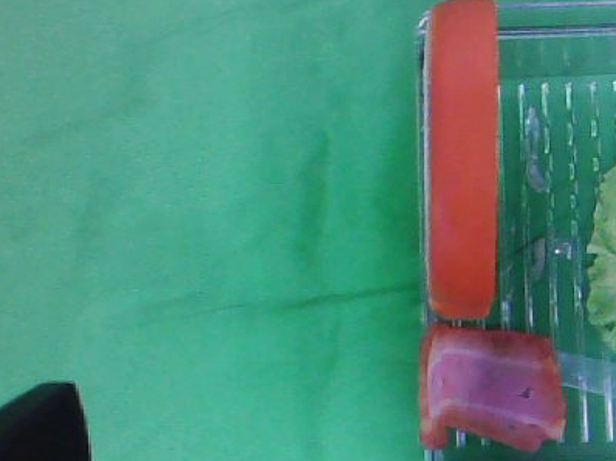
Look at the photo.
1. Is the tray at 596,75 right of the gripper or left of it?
Confirmed: right.
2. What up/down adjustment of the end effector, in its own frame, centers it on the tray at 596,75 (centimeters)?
A correction of 1.4 centimetres up.
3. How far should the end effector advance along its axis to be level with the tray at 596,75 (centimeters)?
The tray at 596,75 is 25.1 centimetres ahead.
